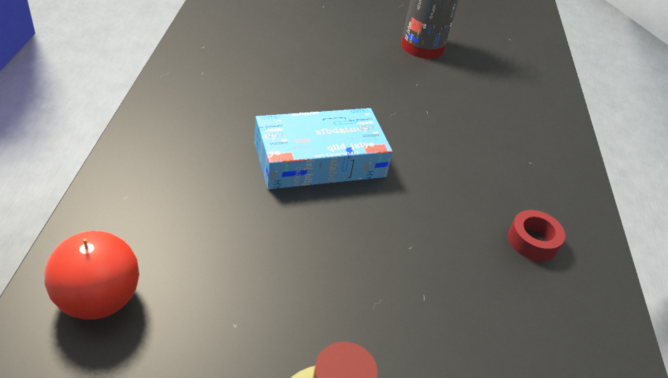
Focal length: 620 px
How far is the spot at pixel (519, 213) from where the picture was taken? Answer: about 61.7cm
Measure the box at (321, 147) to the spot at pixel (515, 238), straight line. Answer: about 21.1cm
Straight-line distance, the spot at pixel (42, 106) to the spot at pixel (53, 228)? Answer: about 153.4cm
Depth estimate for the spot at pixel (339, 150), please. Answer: about 62.3cm
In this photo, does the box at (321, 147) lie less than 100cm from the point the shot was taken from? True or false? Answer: true
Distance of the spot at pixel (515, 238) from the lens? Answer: about 60.2cm
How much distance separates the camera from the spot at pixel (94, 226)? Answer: about 56.2cm
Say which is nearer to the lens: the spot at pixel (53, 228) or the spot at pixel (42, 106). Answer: the spot at pixel (53, 228)
